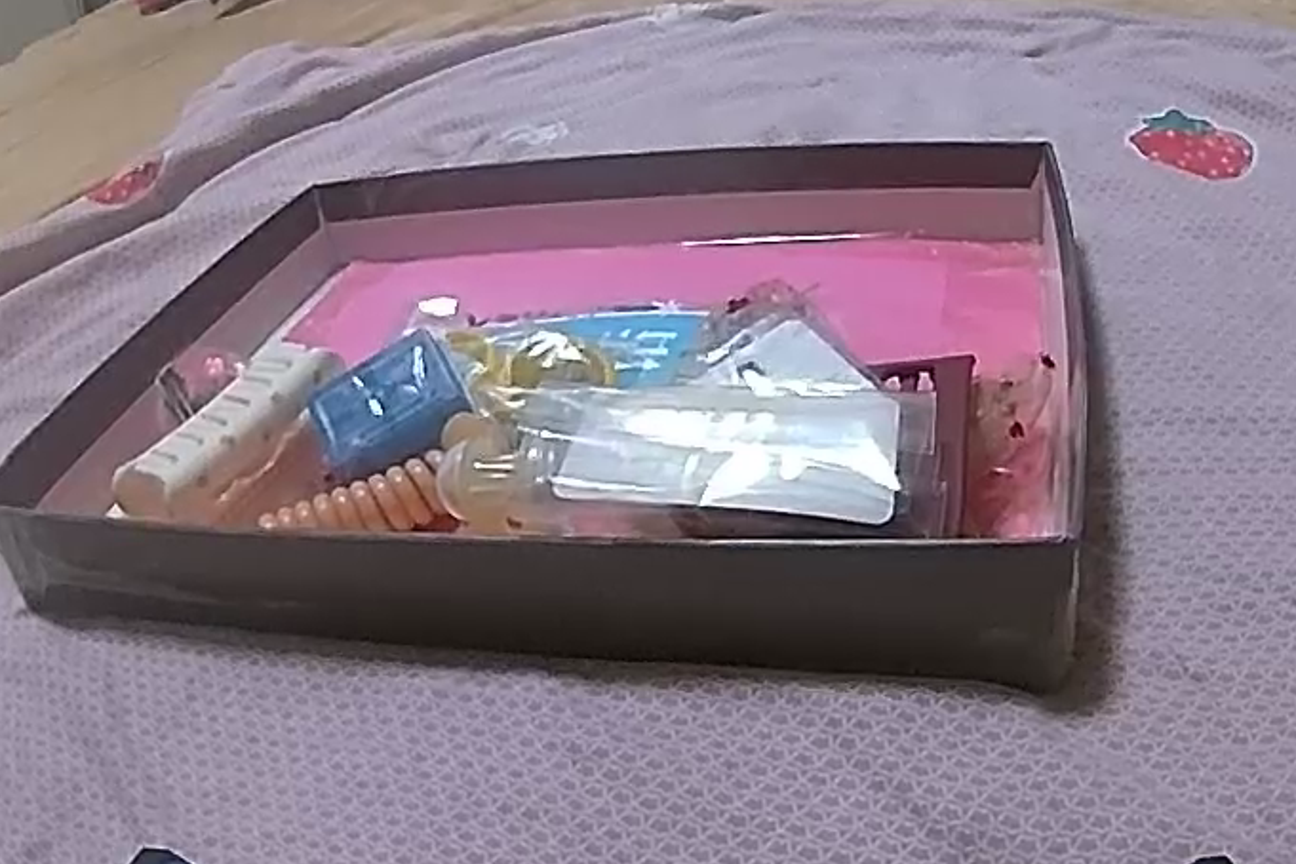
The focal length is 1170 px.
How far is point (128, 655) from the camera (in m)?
0.293
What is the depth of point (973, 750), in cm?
22.8
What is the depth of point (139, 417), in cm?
37.4
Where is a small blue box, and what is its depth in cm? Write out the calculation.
Pixel: (381, 415)
Opposite edges: (324, 450), (457, 369)
Size in the image = sqrt((457 - 324)^2 + (450 - 369)^2) = 156 px
Physical size: about 4.4 cm
Distance = focal length * physical size / size in the image = 1170 * 4.4 / 156 = 33.0 cm
